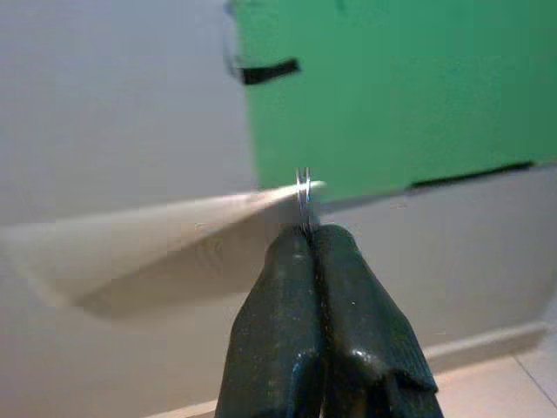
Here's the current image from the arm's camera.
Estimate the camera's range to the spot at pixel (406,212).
Roughly 19.5 inches
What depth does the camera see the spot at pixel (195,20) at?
Roughly 11.8 inches
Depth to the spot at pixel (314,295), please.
Roughly 2.7 inches
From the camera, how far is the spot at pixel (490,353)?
Roughly 32.4 inches
